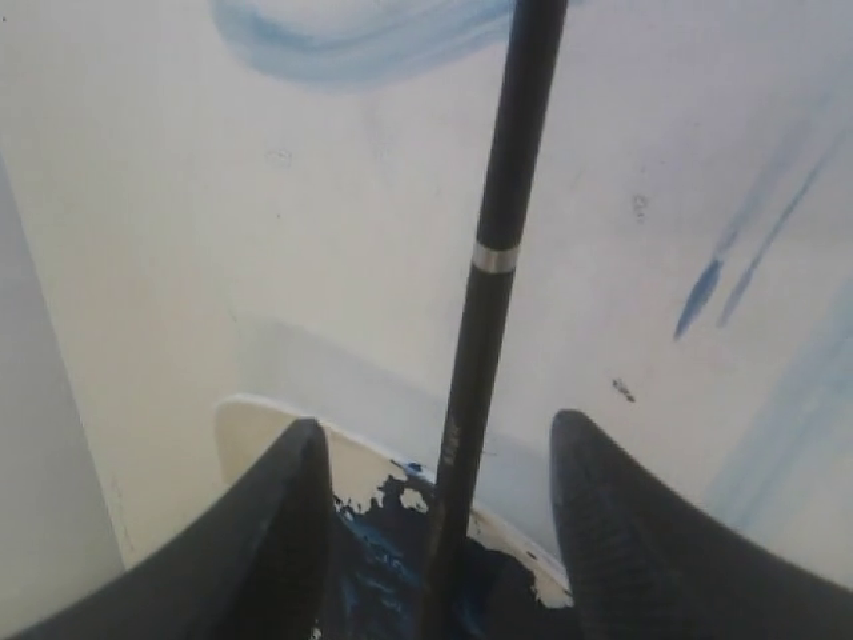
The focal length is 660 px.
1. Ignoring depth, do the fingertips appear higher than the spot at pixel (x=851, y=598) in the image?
Yes.
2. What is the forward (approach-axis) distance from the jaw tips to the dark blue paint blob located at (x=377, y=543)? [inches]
About 4.4 inches.
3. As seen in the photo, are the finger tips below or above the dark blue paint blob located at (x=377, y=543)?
Above.
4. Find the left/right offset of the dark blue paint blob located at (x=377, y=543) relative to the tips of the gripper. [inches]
Left: 0.8 inches.
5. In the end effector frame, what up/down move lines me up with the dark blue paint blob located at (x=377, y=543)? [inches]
Down: 4.5 inches.
